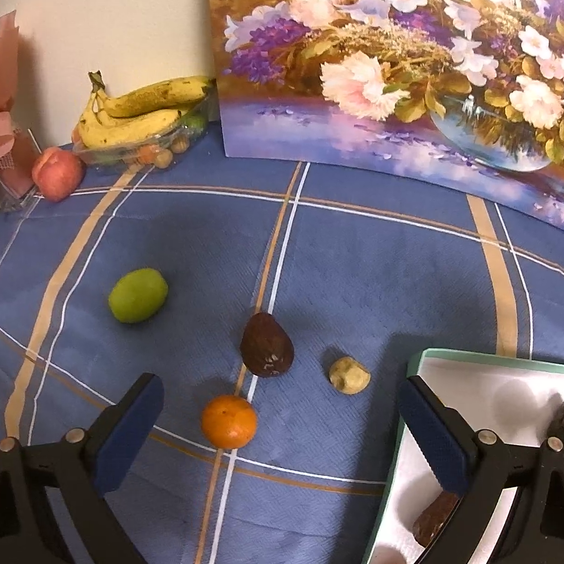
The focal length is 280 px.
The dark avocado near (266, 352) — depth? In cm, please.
About 17 centimeters
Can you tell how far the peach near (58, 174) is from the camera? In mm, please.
About 281 millimeters
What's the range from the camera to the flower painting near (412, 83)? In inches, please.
About 8 inches
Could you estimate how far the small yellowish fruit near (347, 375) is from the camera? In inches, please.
About 7 inches
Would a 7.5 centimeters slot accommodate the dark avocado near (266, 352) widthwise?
Yes
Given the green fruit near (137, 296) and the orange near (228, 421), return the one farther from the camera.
The green fruit
